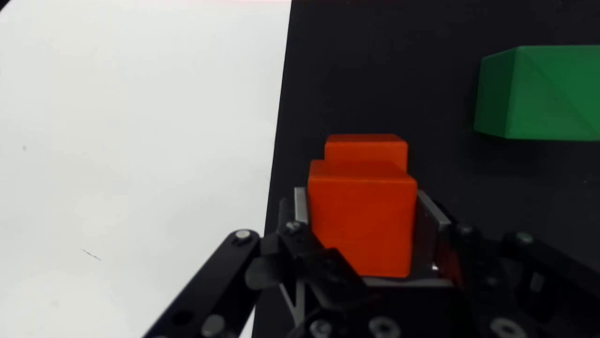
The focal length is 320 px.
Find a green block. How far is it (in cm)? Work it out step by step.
Position in the image: (553, 94)
Edges: (536, 46), (536, 139)
Apparent size = 139 − 46 = 93 px
Real size ≈ 5.0 cm
Depth = focal length × real size ÷ apparent size = 320 × 5.0 ÷ 93 = 17.2 cm
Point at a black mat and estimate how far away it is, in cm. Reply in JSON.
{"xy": [375, 71], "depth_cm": 23.3}
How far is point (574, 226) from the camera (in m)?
0.232
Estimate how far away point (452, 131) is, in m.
0.233
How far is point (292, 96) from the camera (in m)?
0.246
